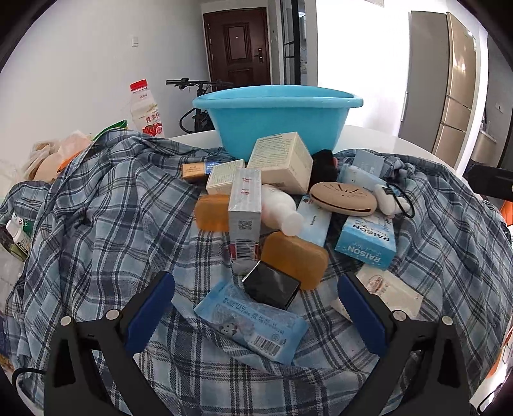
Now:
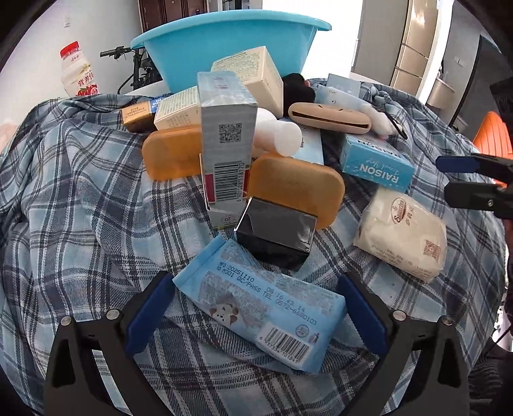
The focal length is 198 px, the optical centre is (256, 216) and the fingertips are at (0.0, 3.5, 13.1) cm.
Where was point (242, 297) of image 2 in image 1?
[239, 318]
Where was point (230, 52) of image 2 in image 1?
[271, 131]
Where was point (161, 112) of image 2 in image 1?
[212, 180]
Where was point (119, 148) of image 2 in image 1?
[177, 195]
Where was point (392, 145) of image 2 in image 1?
[396, 223]
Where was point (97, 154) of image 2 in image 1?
[159, 196]
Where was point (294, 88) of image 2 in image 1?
[321, 166]
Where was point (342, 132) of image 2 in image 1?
[346, 214]
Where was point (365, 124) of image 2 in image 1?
[368, 209]
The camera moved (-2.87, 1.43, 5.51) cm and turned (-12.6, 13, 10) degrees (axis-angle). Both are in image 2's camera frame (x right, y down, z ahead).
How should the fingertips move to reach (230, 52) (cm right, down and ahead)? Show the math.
In image 1: (271, 131)
Lens distortion: too large to triangulate
Depth ≈ 15.2 cm
Right of the camera ≈ -2.7 cm
Down from the camera ≈ -17.1 cm
Offset = (right, down, depth) − fingertips = (-2.7, -17.1, 15.2) − (0.0, 3.5, 13.1) = (-2.7, -20.6, 2.1) cm
Between the fingers? no
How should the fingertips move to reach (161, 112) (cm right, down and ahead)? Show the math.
In image 1: (212, 180)
Lens distortion: too large to triangulate
Depth ≈ 13.7 cm
Right of the camera ≈ -8.1 cm
Down from the camera ≈ -8.9 cm
Offset = (right, down, depth) − fingertips = (-8.1, -8.9, 13.7) − (0.0, 3.5, 13.1) = (-8.1, -12.4, 0.6) cm
Between the fingers? no
